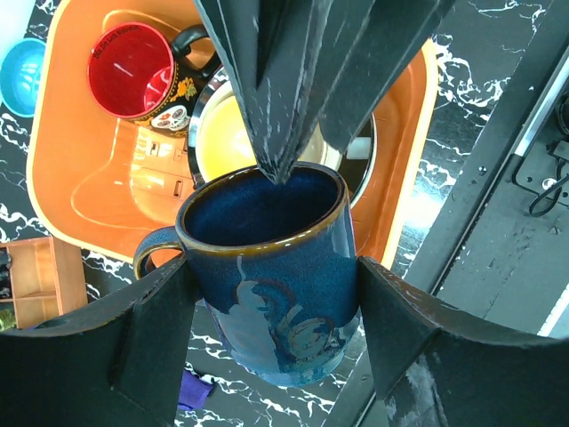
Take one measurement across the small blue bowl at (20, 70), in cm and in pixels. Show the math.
True size ≈ 11.1 cm
Edges: (13, 112), (26, 39)
Size in pixels = √((26 - 13)² + (112 - 39)²) = 74 px
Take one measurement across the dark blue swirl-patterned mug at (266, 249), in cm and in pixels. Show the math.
True size ≈ 8.4 cm
Edges: (197, 191), (357, 326)
Size in pixels = √((357 - 197)² + (326 - 191)²) = 209 px
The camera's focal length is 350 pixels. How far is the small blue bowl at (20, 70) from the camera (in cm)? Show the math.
Depth = focal length × true size / size in pixels = 350 × 11.1 / 74 = 52.5 cm
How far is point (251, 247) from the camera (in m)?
0.101
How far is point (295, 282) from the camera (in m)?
0.108
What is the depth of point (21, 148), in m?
0.577
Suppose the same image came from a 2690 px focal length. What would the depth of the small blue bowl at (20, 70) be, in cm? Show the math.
Depth = focal length × true size / size in pixels = 2690 × 11.1 / 74 = 403.5 cm
